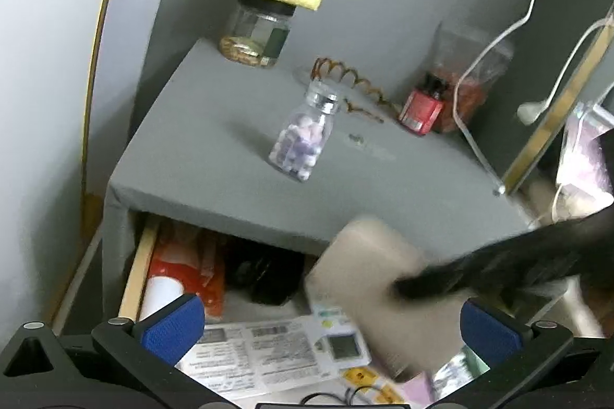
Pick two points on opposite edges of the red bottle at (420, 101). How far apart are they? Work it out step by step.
Physical size ≈ 6.1 cm
Edges: (409, 95), (440, 112)
Size in pixels = sqrt((440 - 409)^2 + (112 - 95)^2) = 35 px
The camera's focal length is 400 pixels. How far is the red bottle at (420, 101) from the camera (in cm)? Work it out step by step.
Depth = focal length * physical size / size in pixels = 400 * 6.1 / 35 = 69.7 cm
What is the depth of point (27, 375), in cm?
6.3
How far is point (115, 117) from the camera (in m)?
0.616
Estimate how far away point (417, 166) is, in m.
0.554
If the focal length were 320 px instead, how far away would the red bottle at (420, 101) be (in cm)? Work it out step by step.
Depth = focal length * physical size / size in pixels = 320 * 6.1 / 35 = 55.8 cm
